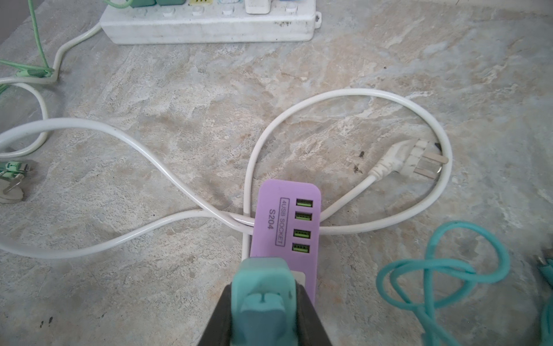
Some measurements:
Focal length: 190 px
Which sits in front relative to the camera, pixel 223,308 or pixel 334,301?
pixel 223,308
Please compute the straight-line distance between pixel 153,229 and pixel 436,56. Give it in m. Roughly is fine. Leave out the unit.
0.38
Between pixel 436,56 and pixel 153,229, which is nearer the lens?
pixel 153,229
